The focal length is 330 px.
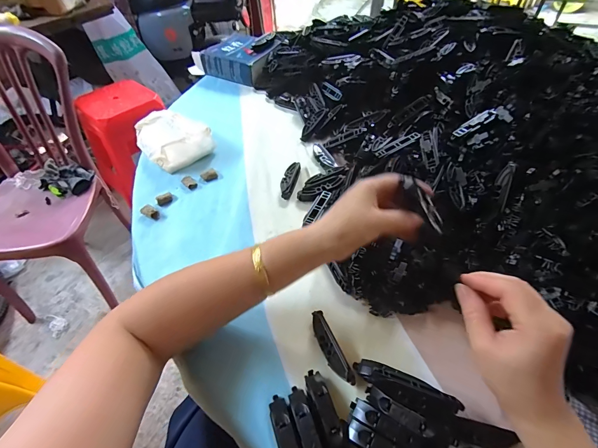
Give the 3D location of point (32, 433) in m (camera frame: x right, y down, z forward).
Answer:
(-0.178, 0.140, 0.218)

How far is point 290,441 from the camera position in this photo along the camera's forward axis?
281 mm

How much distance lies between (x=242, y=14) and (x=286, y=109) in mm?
1814

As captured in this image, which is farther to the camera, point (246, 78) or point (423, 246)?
point (246, 78)

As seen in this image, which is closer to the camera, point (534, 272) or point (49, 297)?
point (534, 272)

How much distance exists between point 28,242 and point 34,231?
1.90 inches

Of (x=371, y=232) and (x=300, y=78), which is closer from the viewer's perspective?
(x=371, y=232)

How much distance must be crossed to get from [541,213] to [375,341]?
23.7cm

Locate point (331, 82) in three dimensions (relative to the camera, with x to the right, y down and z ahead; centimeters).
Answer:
(6.4, -28.1, 64.4)

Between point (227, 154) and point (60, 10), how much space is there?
1468mm

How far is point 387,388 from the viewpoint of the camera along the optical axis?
29.4 cm

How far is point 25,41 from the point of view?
951mm

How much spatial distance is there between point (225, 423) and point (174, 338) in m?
0.099

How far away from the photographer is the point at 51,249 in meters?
1.023

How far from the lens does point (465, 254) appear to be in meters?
0.380

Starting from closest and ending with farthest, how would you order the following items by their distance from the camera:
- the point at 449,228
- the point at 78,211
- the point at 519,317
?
the point at 519,317
the point at 449,228
the point at 78,211

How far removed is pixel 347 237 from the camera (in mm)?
303

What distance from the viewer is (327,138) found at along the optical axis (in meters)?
0.595

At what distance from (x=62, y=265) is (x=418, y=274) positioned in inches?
65.70

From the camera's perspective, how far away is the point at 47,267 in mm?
1517

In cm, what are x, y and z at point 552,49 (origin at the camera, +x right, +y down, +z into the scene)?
(36.7, -25.2, 47.1)

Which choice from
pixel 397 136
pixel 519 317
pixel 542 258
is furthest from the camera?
pixel 397 136

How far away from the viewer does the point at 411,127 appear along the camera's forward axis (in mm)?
527
